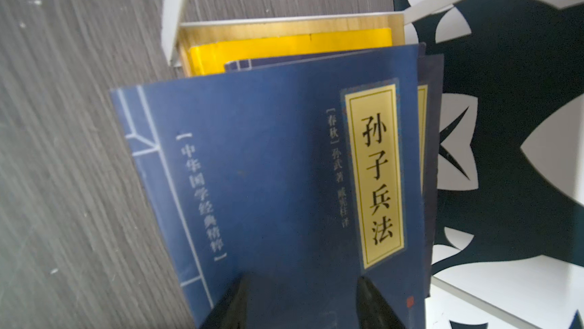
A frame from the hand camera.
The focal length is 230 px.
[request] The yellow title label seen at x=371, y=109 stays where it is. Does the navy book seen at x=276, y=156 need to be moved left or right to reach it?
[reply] Right
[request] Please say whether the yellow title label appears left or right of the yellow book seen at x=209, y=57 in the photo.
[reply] Right
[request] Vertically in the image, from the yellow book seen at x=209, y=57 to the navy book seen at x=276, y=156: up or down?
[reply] Down
